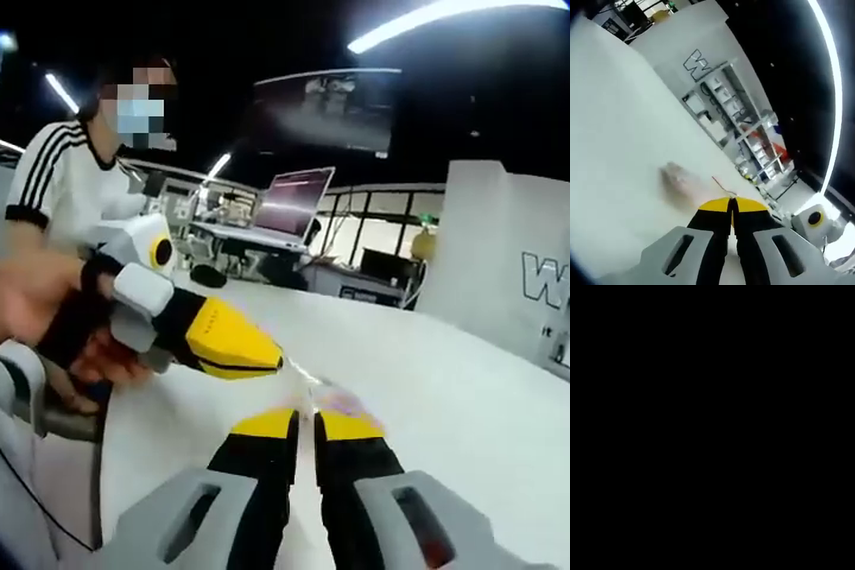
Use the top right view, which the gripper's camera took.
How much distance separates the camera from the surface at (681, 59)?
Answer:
2.239 meters.
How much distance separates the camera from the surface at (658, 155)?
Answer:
0.198 meters.
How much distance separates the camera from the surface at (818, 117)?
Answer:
2.210 meters.
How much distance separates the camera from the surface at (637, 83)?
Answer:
0.327 meters.
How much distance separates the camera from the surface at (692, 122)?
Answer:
0.943 meters.
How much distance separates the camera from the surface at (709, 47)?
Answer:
2.262 meters.
